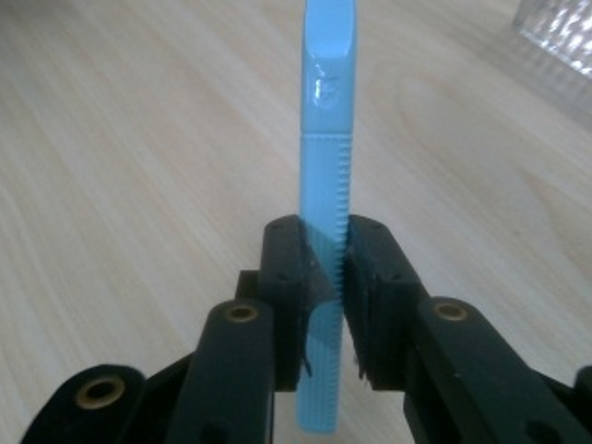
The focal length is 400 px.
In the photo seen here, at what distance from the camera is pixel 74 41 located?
254 millimetres

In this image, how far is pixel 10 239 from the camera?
0.677 ft

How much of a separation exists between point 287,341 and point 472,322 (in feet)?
0.107

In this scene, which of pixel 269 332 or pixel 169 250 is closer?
pixel 269 332

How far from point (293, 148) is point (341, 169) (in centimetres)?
12.1

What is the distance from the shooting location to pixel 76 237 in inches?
7.93

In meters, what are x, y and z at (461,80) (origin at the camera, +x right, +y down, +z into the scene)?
(0.085, -0.072, 0.207)

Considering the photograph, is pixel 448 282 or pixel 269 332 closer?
pixel 269 332

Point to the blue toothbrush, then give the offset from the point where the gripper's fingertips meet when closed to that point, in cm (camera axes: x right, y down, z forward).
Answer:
[324, 198], offset (0.1, -1.2, -1.9)

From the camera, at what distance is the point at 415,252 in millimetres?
177

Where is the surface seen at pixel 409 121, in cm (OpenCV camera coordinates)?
(5.7, -5.0, 20.1)

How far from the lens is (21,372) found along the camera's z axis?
179mm

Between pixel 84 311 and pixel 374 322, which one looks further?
pixel 84 311

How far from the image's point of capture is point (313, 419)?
11.5 cm

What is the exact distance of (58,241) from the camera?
0.202 metres

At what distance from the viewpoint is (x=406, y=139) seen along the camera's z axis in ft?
0.648

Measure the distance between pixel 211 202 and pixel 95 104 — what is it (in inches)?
3.93

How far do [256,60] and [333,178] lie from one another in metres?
0.169
